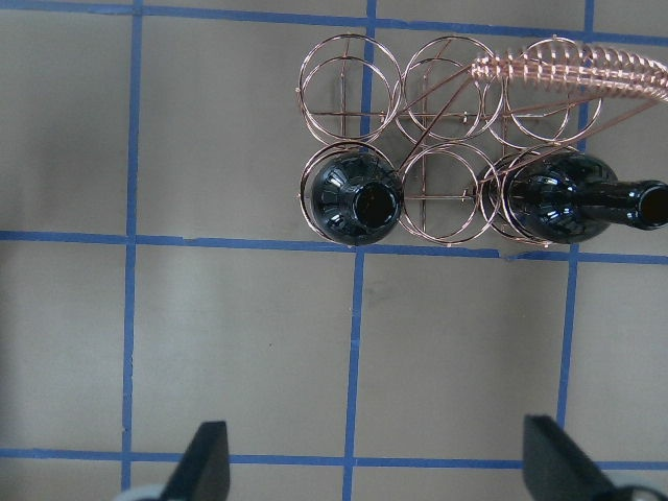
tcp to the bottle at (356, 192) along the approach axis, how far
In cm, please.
11.5
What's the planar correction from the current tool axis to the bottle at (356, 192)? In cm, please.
left 0.1 / up 8.1
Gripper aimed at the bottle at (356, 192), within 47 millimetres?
No
